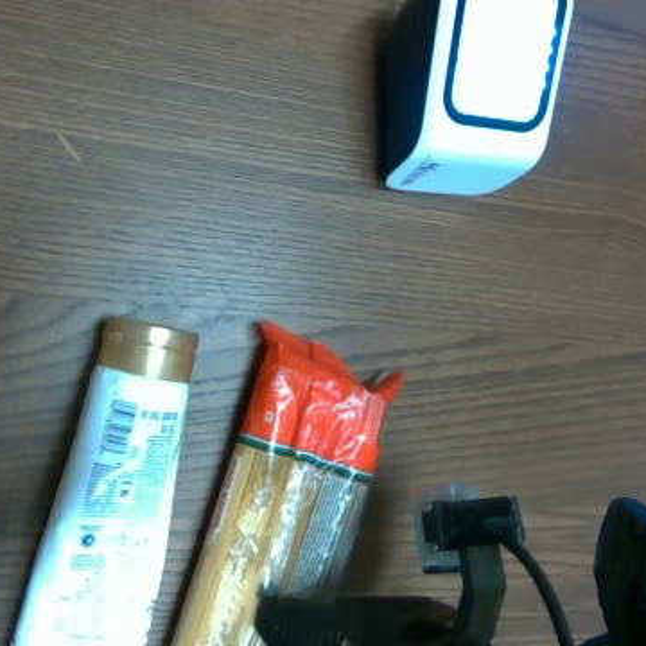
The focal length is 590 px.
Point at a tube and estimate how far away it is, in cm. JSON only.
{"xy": [96, 573], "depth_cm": 28.5}
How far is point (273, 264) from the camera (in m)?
0.36
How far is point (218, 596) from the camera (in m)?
0.31
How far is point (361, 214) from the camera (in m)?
0.38
